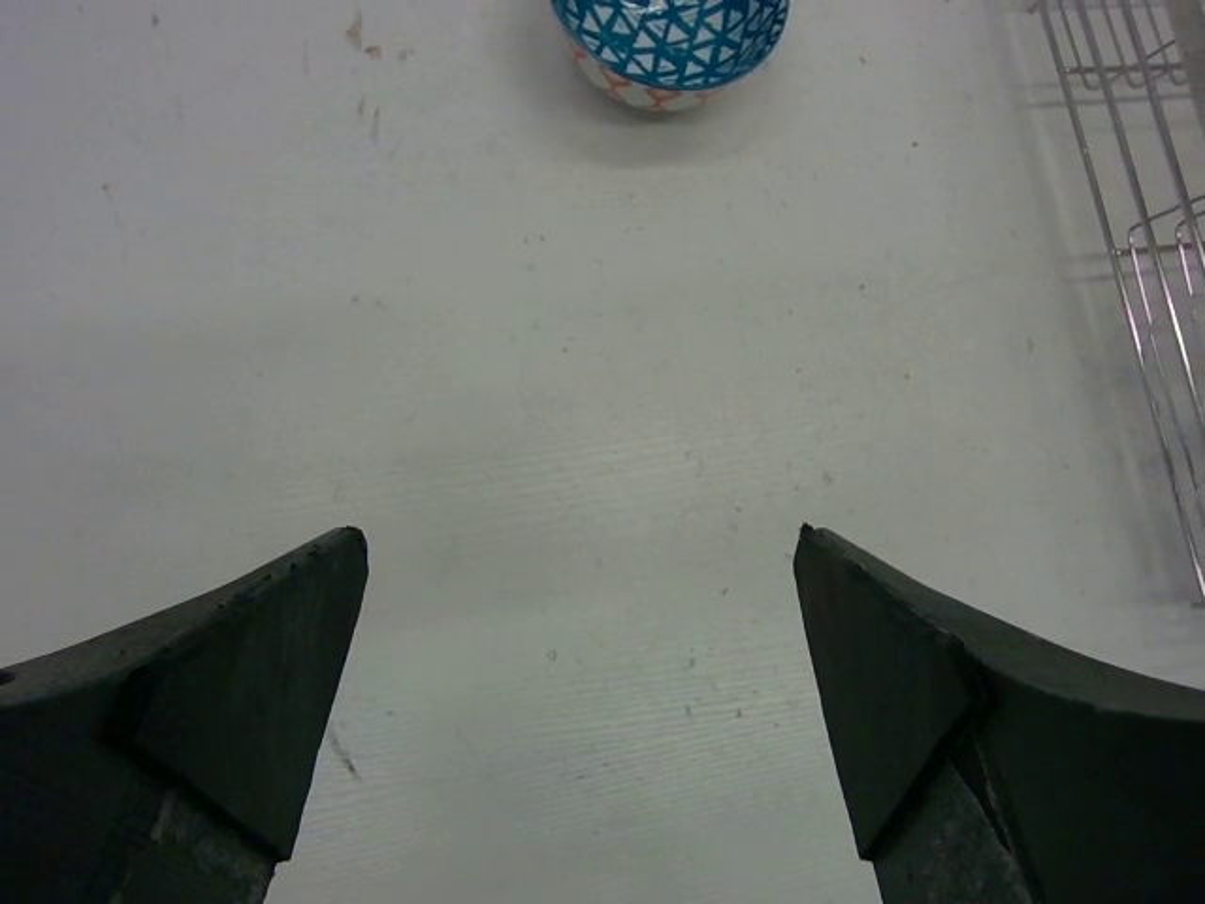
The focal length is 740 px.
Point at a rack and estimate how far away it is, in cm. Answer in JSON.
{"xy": [1115, 48], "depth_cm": 44.4}
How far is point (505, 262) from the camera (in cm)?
36.3
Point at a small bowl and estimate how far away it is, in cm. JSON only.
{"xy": [659, 55], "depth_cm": 38.4}
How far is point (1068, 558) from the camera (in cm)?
38.4
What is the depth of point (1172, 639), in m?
0.39
